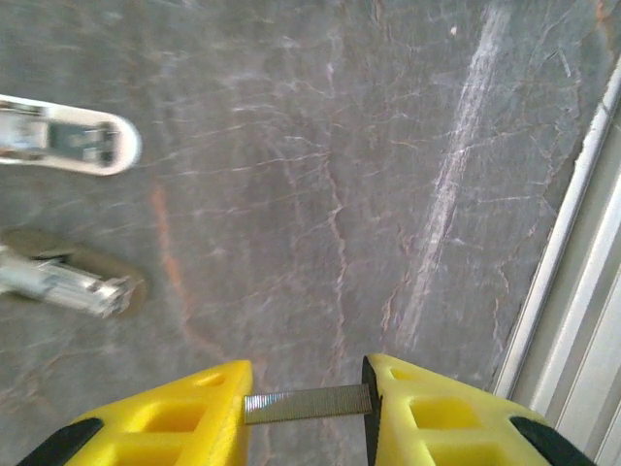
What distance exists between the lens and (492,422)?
0.200 feet

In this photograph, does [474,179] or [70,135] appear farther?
[474,179]

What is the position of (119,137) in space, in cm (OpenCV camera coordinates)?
(-8.1, -4.2, 16.6)

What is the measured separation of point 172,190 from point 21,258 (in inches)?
2.72

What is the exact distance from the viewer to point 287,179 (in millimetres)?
180

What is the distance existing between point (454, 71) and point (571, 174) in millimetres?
76

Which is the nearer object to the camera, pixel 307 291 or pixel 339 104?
pixel 339 104

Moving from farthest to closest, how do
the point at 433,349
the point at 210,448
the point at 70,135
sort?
the point at 433,349 → the point at 70,135 → the point at 210,448

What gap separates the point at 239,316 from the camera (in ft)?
0.641

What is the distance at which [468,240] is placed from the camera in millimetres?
188

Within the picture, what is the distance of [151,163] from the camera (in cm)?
17.7

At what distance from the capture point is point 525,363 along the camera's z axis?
20.4cm

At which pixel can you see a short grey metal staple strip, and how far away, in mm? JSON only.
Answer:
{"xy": [301, 405], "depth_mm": 79}

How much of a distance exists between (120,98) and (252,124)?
2.37 inches

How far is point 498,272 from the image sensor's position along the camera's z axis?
0.192 metres

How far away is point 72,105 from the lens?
0.561 ft

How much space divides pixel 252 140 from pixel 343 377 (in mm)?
131

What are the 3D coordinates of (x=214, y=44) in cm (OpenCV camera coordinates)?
(-4.0, -8.3, 16.6)
